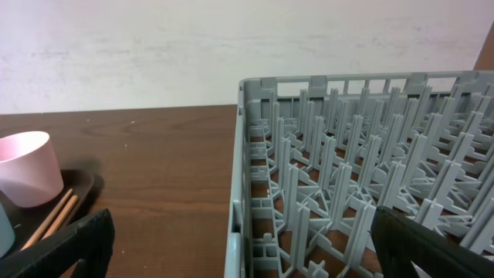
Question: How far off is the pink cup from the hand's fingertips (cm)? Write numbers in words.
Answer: Thirty-five centimetres

